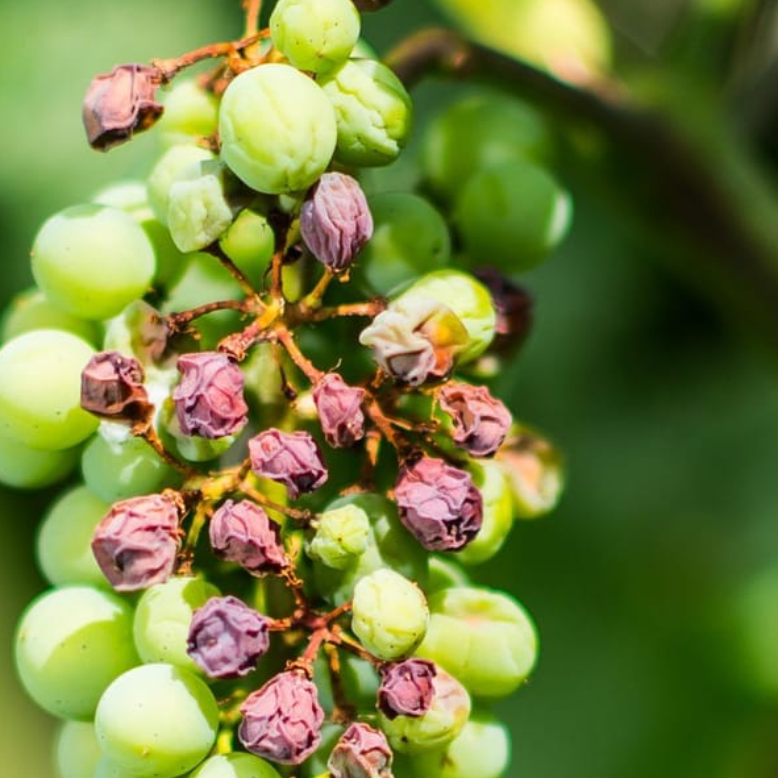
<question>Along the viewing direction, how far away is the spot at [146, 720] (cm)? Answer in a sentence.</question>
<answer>The distance between the lens and the spot at [146, 720] is 22.7 centimeters.</answer>
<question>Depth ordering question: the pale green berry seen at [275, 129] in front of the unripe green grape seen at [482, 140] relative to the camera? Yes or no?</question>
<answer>Yes</answer>
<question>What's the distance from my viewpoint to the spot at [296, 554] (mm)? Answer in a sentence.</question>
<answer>Measured from the camera, the spot at [296, 554] is 234 millimeters away.</answer>
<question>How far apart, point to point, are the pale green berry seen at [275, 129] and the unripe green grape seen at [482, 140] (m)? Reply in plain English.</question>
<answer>Straight-line distance, the pale green berry seen at [275, 129] to the unripe green grape seen at [482, 140]: 0.048 meters.</answer>
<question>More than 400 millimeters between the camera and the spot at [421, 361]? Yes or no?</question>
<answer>No</answer>
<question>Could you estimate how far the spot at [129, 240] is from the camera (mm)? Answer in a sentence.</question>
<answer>The camera is separated from the spot at [129, 240] by 240 millimeters.</answer>
